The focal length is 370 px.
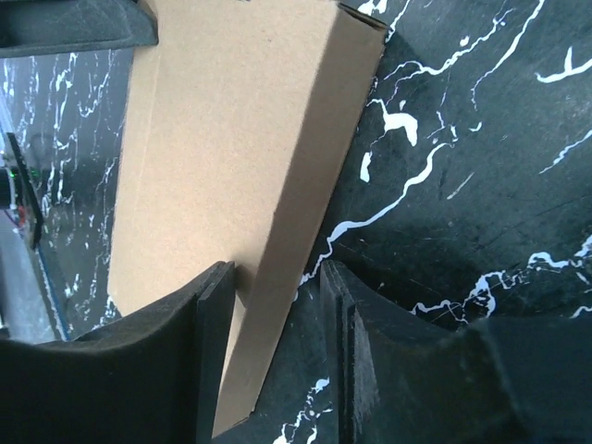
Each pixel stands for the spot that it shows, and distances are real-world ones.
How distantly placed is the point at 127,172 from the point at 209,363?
0.494ft

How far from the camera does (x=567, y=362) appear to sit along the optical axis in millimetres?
32

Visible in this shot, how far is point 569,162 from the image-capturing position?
97 mm

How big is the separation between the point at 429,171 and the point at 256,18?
81 mm

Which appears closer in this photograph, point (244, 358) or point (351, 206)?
point (351, 206)

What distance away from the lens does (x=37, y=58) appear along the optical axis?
0.432 metres

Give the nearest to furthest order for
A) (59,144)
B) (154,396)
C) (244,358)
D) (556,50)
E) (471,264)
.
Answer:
(154,396)
(556,50)
(471,264)
(244,358)
(59,144)

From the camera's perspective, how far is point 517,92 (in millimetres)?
104

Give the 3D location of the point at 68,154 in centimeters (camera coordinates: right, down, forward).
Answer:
(-24.3, -7.5, 38.4)

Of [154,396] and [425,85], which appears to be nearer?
[154,396]

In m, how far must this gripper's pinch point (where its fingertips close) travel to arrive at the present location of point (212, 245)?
0.032

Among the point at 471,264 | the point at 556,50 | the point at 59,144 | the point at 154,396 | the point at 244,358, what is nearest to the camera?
the point at 154,396

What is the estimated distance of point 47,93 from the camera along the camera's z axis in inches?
16.45

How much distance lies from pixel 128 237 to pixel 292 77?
0.511 ft

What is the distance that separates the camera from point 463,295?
11.9 centimetres

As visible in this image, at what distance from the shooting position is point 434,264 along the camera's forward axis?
12.6cm

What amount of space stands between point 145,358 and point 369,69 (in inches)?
4.56

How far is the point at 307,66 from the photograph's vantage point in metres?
0.116

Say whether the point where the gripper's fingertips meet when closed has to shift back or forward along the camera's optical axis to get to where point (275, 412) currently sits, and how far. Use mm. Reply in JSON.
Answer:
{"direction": "forward", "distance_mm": 42}

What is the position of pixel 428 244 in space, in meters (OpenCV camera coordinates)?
(0.046, 0.007, 0.126)

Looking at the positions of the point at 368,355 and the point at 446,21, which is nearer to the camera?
the point at 368,355

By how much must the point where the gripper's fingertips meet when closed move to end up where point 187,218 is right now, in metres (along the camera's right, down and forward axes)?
(-0.043, -0.020, 0.022)

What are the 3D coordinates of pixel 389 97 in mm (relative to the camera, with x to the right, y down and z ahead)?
(34, -46, 131)

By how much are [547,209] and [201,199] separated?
0.422 ft

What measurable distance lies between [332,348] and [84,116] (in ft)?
1.092

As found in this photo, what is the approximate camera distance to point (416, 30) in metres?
0.122

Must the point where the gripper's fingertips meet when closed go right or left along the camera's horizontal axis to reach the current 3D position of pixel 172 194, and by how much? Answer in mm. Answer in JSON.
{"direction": "left", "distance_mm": 53}
